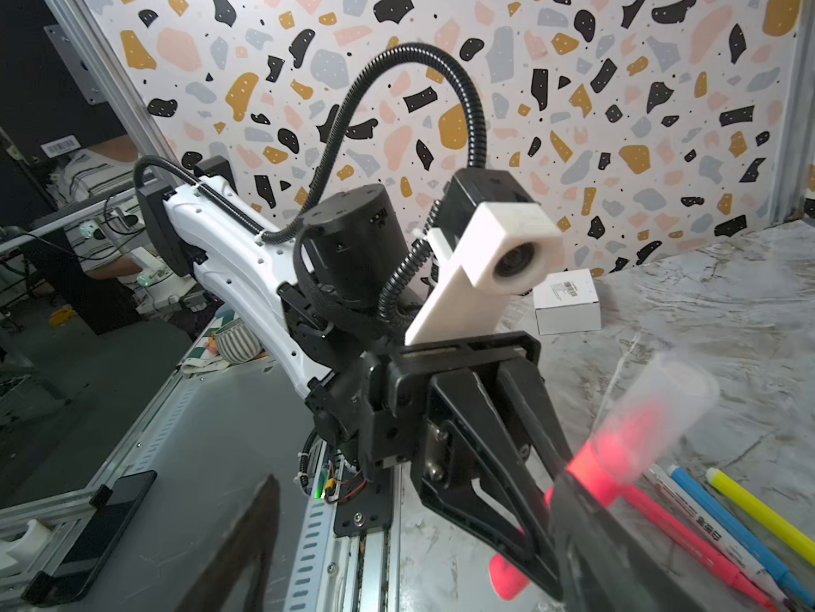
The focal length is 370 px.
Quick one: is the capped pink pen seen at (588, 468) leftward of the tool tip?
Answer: Nope.
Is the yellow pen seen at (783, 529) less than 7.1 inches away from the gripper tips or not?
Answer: Nope.
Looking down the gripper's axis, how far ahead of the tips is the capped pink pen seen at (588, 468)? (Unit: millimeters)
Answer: 14 millimeters.
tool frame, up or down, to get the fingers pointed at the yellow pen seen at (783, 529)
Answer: Down.
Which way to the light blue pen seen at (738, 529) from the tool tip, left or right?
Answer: Right.
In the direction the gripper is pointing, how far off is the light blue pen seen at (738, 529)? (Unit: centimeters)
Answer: 13.2 centimeters.
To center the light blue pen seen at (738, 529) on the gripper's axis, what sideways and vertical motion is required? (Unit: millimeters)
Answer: Right by 274 millimeters, then down by 227 millimeters.
